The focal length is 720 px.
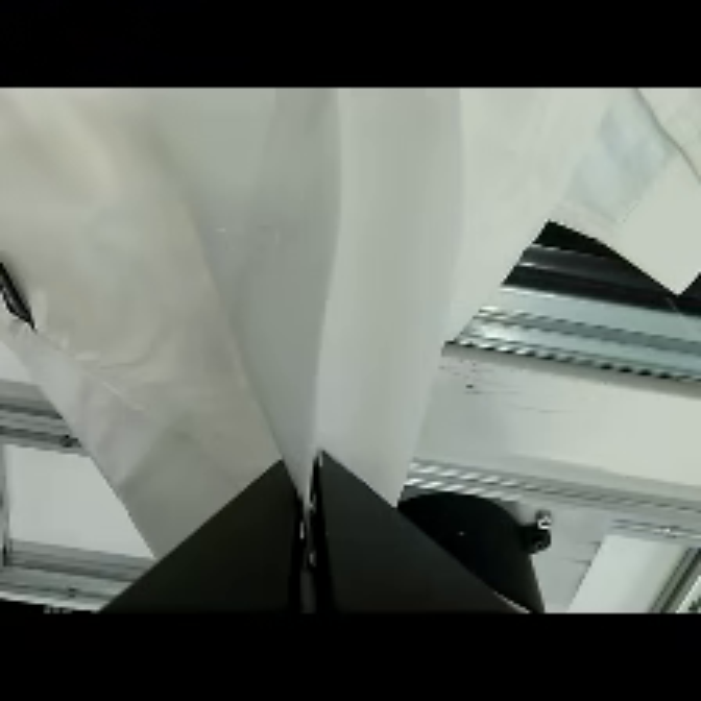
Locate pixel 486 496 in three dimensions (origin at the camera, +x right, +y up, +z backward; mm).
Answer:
(115, -67, -452)

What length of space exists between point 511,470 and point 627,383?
0.279 ft

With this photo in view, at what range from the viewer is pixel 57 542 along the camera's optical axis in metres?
0.499

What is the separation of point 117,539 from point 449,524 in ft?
0.738

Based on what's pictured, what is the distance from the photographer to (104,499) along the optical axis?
0.474m

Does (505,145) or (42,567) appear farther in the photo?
(42,567)

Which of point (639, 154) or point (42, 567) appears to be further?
point (42, 567)

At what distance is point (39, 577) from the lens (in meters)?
0.515

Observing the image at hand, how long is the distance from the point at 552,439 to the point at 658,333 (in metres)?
0.084

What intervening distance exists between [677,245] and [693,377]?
8.3 cm

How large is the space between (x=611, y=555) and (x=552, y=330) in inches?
6.91

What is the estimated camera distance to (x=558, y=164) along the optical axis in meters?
0.350

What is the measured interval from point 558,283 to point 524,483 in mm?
131

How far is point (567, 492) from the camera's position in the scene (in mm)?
449

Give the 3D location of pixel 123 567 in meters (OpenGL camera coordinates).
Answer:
(-0.128, -0.127, -0.508)

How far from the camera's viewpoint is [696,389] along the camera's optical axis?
1.349 ft

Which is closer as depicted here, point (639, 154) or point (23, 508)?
point (639, 154)

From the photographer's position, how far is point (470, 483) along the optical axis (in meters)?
0.449

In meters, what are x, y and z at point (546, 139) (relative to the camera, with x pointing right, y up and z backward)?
(0.116, 0.120, -0.344)

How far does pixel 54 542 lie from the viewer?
1.639ft

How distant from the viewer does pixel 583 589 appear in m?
0.495
